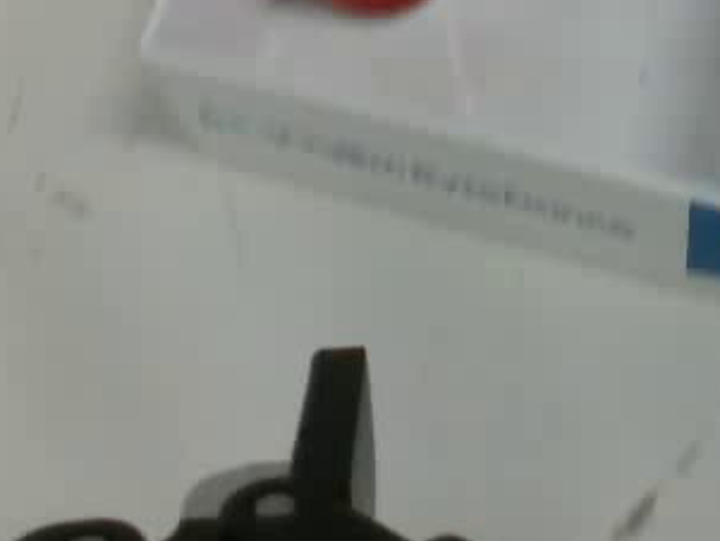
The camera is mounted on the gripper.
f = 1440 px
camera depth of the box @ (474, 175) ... 17.7 inches
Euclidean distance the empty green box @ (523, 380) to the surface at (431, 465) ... no empty green box in this image
